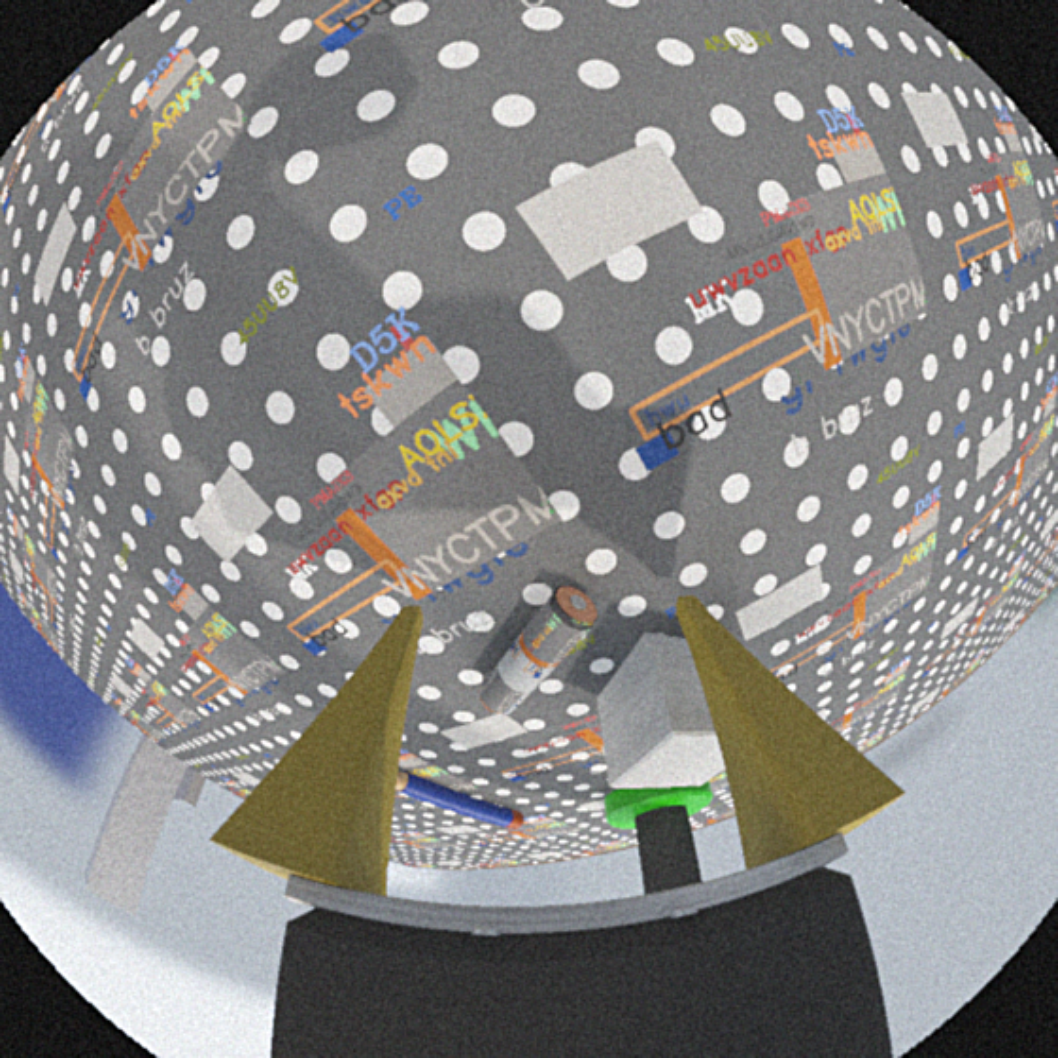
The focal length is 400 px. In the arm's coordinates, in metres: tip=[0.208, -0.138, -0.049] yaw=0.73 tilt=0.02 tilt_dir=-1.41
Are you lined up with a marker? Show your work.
Marker: at (456, 802)
Where the gripper would land: (551, 608)
Offset right in the picture ≈ -0.063 m
Offset up in the picture ≈ -0.204 m
Picture right, in the arm's axes = (cos(yaw), sin(yaw)) = (cos(0.73), sin(0.73)) = (0.745, 0.667)
Picture up, in the arm's axes = (-sin(yaw), cos(yaw)) = (-0.667, 0.745)
Move = offset right × picture right + offset up × picture up = -0.063 × (0.745, 0.667) + (-0.204) × (-0.667, 0.745) = (0.089, -0.194) m
Goal = tip + move = (0.208, -0.138) + (0.089, -0.194) = (0.297, -0.332) m
Distance to move = √(0.089² + (-0.194)²) = 0.213 m
Lined up (within 0.02 m)? 0.213 ≥ 0.02, so no
